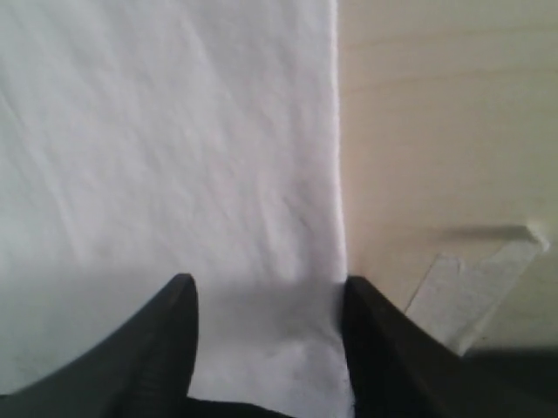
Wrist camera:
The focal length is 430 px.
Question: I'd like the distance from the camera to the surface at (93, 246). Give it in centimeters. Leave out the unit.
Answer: 12.7

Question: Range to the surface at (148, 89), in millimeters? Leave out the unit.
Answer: 100

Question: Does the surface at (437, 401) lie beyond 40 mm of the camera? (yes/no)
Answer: Yes.

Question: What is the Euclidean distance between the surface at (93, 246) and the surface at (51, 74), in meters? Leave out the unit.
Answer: 0.050

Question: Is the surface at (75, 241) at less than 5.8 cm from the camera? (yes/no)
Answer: No.

